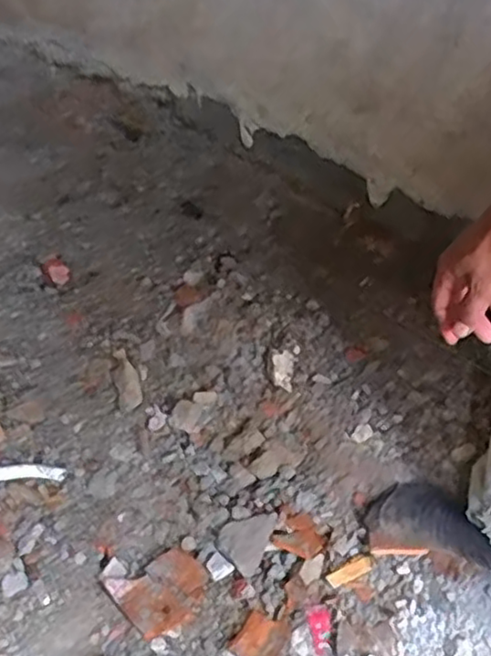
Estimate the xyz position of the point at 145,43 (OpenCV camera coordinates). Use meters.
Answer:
(-0.216, -0.612, 1.507)

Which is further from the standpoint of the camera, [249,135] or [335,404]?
[249,135]

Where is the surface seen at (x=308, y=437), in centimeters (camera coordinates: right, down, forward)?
(9.5, 16.8, 102.2)

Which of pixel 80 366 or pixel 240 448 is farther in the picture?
pixel 80 366

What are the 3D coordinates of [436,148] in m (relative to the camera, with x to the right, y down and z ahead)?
(0.318, -0.296, 1.146)

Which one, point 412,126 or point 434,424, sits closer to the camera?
point 434,424

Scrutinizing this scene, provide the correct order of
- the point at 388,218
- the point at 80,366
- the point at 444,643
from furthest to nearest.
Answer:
the point at 388,218 → the point at 80,366 → the point at 444,643

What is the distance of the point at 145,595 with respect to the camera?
820mm

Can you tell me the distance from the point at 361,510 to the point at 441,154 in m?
0.605

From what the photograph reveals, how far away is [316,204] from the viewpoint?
56.84 inches

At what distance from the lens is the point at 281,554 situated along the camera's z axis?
2.854ft

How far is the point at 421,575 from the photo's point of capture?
0.854m

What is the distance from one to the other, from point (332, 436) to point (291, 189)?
0.634m

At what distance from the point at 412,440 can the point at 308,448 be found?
0.516ft

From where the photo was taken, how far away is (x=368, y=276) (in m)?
1.297

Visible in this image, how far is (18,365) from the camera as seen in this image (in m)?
1.100

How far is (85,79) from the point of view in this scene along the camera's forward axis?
5.935ft

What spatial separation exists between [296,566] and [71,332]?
57.1 centimetres

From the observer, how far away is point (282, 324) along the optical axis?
117.6cm

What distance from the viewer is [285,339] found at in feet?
3.771

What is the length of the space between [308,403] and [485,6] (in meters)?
0.621

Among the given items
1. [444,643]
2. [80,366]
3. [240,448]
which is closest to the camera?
[444,643]

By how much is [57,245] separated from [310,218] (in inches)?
20.33
